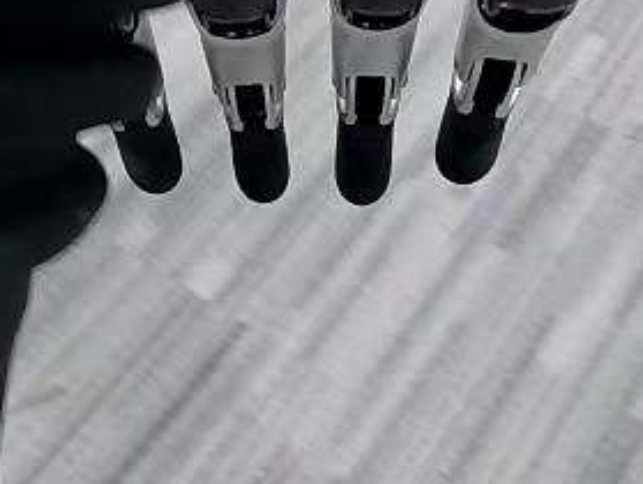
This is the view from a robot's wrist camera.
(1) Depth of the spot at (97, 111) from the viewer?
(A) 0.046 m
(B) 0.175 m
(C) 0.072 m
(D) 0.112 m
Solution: (C)
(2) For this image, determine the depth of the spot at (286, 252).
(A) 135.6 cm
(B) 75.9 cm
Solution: (B)
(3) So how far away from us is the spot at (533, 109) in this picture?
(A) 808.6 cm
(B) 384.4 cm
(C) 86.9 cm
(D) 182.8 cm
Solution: (C)
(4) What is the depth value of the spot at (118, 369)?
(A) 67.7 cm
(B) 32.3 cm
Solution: (A)
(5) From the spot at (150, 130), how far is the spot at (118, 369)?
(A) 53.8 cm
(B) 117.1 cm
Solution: (A)
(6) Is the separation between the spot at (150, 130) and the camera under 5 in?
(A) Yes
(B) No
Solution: (B)
